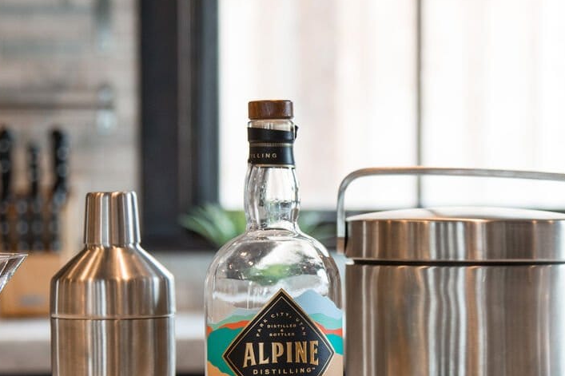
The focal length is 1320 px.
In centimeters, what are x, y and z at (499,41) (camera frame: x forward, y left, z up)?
(347, -57, 39)

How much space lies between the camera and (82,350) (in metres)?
1.02

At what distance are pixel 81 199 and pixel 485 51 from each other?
112cm

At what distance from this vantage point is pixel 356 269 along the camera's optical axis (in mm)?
1084

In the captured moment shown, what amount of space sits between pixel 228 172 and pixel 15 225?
60 cm

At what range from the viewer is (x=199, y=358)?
2450 millimetres

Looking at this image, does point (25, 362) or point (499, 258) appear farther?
point (25, 362)

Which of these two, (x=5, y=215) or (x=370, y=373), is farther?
(x=5, y=215)

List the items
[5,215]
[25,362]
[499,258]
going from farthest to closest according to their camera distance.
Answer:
[5,215]
[25,362]
[499,258]

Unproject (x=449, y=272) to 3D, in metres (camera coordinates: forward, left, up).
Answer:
(1.03, -0.13, -0.07)

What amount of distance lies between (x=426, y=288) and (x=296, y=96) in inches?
98.2

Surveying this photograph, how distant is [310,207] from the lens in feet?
11.3

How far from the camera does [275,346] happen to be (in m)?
0.96

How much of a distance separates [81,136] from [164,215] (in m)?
0.29

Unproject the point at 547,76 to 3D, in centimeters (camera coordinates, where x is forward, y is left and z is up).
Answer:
(347, -70, 30)

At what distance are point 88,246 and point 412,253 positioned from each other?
26 centimetres

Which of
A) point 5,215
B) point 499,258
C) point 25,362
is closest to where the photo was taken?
point 499,258

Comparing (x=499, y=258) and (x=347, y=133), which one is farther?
(x=347, y=133)

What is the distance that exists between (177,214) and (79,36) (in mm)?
509

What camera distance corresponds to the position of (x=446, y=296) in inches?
40.5

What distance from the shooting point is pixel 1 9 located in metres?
3.37

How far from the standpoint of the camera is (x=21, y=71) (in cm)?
336

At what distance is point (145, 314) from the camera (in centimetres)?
103
